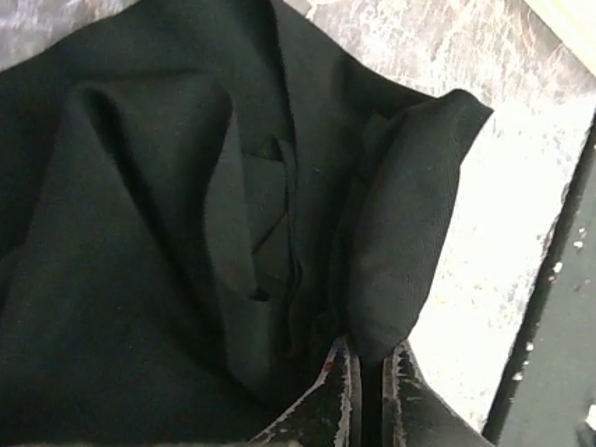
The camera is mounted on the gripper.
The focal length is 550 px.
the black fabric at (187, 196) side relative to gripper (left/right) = left
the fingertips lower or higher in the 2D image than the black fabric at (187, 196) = lower
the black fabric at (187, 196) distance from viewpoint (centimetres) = 12.2
